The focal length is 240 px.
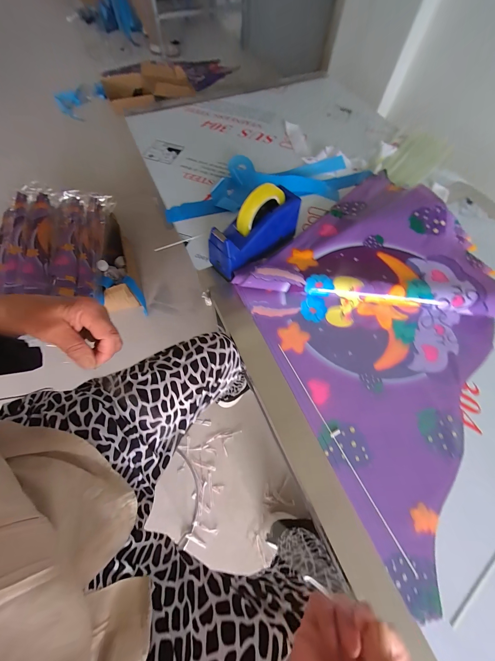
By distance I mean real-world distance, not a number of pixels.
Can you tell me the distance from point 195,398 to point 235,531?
0.563 metres

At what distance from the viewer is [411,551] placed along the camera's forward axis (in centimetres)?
33.2

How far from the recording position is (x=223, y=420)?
82.7cm

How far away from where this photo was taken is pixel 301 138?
0.759 metres

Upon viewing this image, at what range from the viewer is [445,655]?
0.955 feet

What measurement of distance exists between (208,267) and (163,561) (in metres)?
0.495

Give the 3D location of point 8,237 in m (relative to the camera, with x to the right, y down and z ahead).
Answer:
(-0.736, -0.287, 0.747)

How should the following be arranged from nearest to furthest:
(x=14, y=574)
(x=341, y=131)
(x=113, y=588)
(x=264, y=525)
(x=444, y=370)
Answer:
(x=14, y=574)
(x=113, y=588)
(x=444, y=370)
(x=264, y=525)
(x=341, y=131)

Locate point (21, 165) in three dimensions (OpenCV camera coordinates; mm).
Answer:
(-905, -662, 972)

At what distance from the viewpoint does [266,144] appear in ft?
2.475

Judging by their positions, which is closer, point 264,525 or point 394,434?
point 394,434

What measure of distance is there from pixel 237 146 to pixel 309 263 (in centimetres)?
55.3

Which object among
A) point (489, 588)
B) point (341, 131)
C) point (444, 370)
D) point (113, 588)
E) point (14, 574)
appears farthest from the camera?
point (341, 131)

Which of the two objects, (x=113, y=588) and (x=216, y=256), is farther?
(x=216, y=256)

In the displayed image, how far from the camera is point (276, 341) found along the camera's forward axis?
18.00 inches

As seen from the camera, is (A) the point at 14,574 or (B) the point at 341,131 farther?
(B) the point at 341,131

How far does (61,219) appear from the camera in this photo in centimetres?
84.5

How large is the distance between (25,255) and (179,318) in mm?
503

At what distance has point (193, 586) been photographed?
305 mm

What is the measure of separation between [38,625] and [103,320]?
0.773 feet

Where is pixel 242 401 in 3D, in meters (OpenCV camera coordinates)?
(-0.016, 0.247, 0.841)

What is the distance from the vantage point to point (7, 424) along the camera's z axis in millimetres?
295

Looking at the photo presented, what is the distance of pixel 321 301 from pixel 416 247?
23.8 cm
